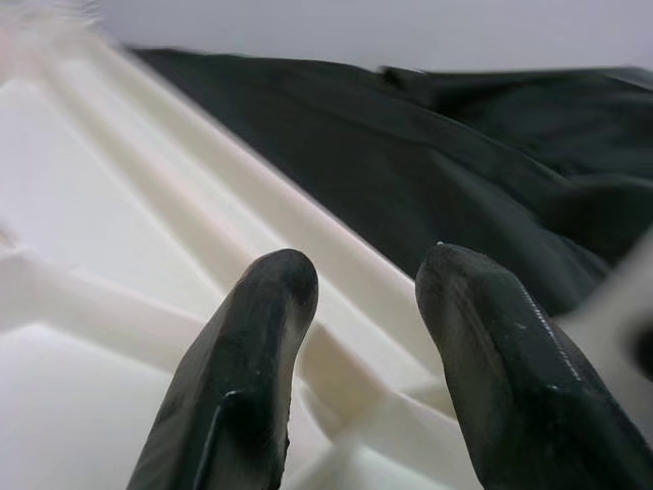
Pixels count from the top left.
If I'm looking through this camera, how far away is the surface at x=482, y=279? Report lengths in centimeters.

~7.2 centimeters

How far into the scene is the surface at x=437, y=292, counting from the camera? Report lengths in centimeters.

~8.6 centimeters

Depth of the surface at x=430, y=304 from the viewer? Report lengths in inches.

~3.5 inches

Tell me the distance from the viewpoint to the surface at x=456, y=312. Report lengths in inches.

~2.9 inches

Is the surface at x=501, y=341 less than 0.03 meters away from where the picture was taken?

no

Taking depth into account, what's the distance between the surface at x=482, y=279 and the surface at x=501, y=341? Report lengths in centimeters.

~1.4 centimeters

